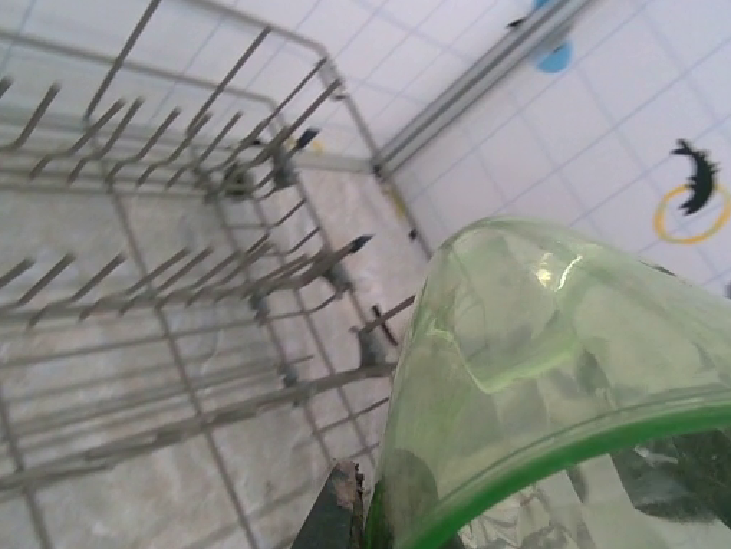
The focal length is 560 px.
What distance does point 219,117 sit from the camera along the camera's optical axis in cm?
58.0

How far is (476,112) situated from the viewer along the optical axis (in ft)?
2.561

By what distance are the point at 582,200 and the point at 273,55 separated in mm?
412

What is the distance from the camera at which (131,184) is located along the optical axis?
473 mm

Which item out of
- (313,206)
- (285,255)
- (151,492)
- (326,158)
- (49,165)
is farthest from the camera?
(326,158)

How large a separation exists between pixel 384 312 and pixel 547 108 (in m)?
0.344

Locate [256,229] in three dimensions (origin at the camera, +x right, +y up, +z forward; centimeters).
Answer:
(-10.7, 4.4, 55.6)

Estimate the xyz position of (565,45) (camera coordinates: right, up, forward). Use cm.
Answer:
(24.8, 28.4, 70.5)

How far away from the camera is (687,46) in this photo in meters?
0.630

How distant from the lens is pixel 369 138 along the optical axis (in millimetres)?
747

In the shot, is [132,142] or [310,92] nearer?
[132,142]

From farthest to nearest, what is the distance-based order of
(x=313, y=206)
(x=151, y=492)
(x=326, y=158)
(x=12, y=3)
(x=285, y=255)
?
(x=326, y=158) → (x=313, y=206) → (x=285, y=255) → (x=12, y=3) → (x=151, y=492)

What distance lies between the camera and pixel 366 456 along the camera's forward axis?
0.496 meters

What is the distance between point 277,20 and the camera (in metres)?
0.513

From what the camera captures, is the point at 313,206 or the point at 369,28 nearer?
the point at 369,28

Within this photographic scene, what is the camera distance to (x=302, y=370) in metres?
0.498

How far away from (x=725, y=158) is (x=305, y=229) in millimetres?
469

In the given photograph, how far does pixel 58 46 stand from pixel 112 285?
0.592ft

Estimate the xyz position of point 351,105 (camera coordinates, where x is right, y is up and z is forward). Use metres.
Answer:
(-0.016, 0.187, 0.635)

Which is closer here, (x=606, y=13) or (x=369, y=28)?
(x=369, y=28)

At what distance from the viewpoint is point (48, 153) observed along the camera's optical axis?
429 mm

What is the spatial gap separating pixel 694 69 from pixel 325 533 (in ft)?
2.364

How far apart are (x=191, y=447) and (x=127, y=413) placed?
5.0 centimetres
